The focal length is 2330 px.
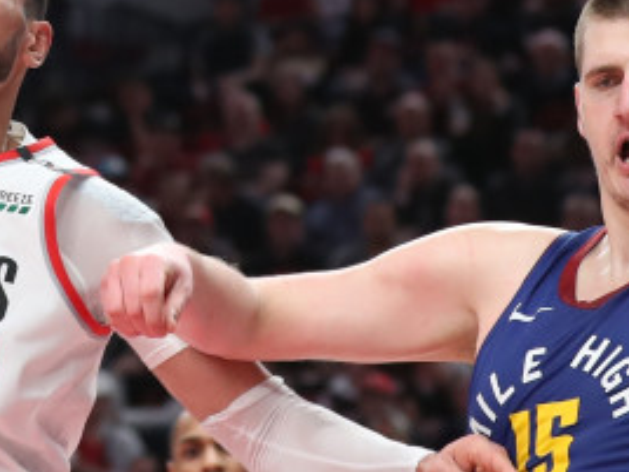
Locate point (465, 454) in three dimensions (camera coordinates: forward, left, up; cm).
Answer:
(443, -29, -41)

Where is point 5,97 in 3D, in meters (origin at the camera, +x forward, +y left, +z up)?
(5.08, 0.68, 0.30)

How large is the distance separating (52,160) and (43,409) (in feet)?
1.97

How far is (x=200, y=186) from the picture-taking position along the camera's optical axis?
14238 mm

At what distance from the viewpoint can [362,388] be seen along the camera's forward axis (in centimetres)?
1163

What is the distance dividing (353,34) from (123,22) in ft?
9.01

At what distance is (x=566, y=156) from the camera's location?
13853mm

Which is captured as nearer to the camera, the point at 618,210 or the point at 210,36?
the point at 618,210

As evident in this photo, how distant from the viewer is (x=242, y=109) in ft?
49.9

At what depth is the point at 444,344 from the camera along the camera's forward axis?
4.85 metres

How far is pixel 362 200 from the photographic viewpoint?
13932 millimetres

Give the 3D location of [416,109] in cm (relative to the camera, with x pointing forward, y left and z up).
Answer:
(1439, -63, 78)

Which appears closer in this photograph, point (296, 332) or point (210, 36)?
point (296, 332)

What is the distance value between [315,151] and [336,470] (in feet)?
33.1

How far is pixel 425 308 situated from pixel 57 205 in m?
0.83

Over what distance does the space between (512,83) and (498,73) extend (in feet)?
0.55

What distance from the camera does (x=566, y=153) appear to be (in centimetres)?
1386

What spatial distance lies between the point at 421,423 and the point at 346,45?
15.0ft

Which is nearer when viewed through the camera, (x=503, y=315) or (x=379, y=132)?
(x=503, y=315)

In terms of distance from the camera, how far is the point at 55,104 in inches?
605

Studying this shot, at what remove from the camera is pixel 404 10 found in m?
16.0
